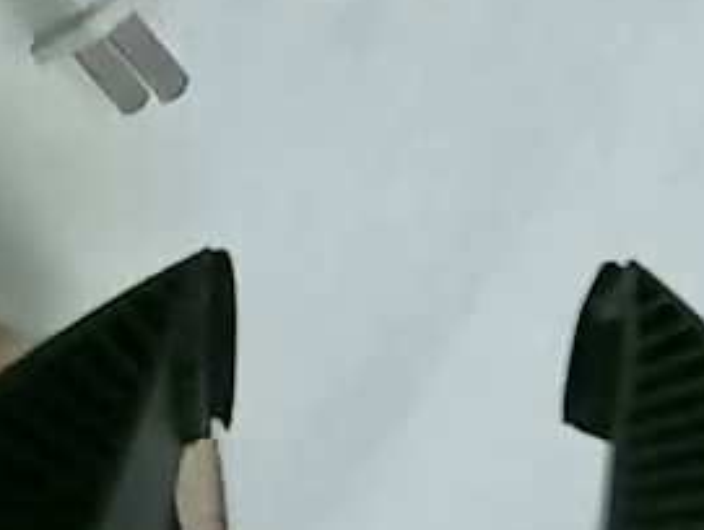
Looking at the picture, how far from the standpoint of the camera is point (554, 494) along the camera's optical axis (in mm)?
246

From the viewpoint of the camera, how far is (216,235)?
0.699ft

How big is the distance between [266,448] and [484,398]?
1.76 inches

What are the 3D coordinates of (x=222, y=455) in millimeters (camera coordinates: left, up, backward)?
(26, -38, -241)

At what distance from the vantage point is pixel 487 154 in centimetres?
20.6

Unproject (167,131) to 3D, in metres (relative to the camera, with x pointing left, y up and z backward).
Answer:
(0.032, 0.023, -0.202)

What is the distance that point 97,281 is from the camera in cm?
21.8

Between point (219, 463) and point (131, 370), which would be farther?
point (219, 463)

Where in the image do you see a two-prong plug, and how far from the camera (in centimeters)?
[105,53], 17.8 centimeters

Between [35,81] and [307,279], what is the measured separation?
0.061m

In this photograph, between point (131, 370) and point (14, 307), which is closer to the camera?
point (131, 370)

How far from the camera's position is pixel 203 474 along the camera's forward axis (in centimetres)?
24.5

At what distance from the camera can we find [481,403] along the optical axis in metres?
0.234

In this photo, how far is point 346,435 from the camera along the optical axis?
238mm

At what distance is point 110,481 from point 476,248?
0.415 ft

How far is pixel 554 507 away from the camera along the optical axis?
0.814 feet

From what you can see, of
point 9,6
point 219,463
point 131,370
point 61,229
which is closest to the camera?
point 131,370

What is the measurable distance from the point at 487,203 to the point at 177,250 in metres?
0.057
